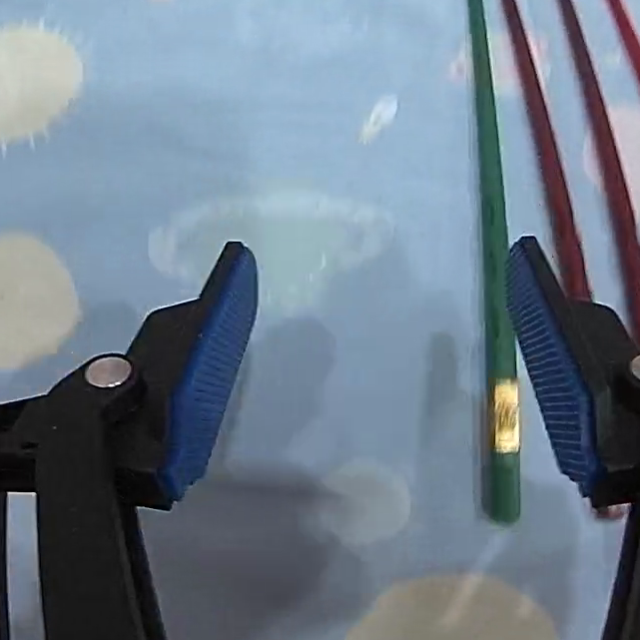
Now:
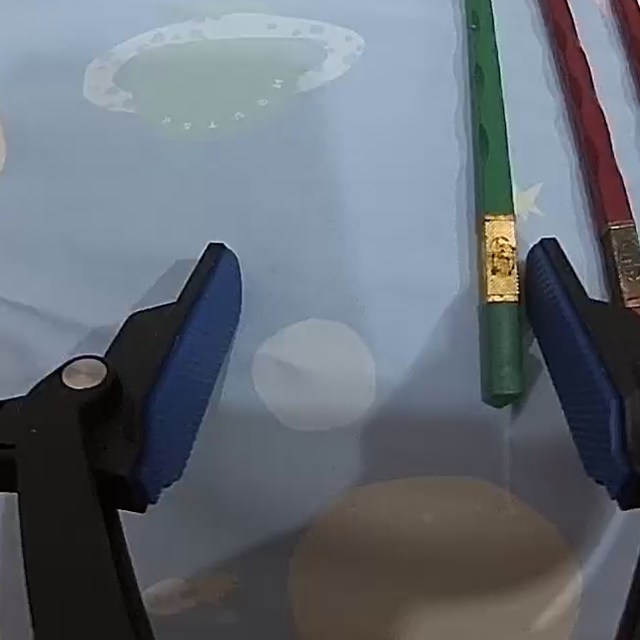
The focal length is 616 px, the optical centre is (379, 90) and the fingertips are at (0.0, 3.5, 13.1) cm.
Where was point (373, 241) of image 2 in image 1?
[406, 402]
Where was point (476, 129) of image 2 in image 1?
[489, 309]
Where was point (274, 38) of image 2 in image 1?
[318, 217]
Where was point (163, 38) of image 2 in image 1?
[220, 210]
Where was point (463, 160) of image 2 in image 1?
[477, 335]
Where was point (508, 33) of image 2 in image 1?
[516, 217]
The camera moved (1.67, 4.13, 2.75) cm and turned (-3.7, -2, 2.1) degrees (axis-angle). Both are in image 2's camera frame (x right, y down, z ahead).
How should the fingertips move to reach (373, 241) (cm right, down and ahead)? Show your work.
Match in image 1: (406, 402)
Lens distortion: too large to triangulate
Estimated depth ≈ 12.8 cm
Right of the camera = (x - centre x) · depth / focal length = (373 - 379) · 12.8 / 616 = -0.1 cm
Down from the camera = (y - centre y) · depth / focal length = (241 - 90) · 12.8 / 616 = 3.1 cm
From the fingertips = (right, down, depth) - fingertips = (-0.1, 3.1, 12.8) - (0.0, 3.5, 13.1) = (-0.1, -0.4, -0.3) cm
Between the fingers? yes
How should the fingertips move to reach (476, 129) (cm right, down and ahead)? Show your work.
Match in image 1: (489, 309)
Lens distortion: too large to triangulate
Estimated depth ≈ 14.3 cm
Right of the camera = (x - centre x) · depth / focal length = (476 - 379) · 14.3 / 616 = 2.3 cm
Down from the camera = (y - centre y) · depth / focal length = (129 - 90) · 14.3 / 616 = 0.9 cm
From the fingertips = (right, down, depth) - fingertips = (2.3, 0.9, 14.3) - (0.0, 3.5, 13.1) = (2.3, -2.6, 1.2) cm
Between the fingers? no
